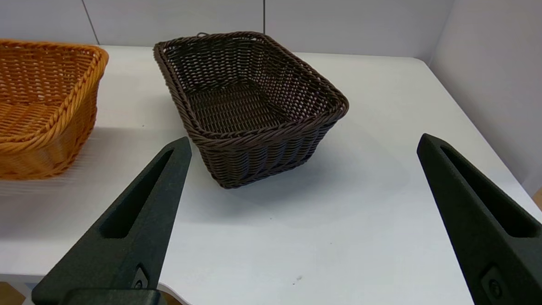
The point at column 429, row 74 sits 81 cm from the camera.
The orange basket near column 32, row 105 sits 53 cm from the camera.
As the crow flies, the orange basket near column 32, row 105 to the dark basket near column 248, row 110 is 43 cm.
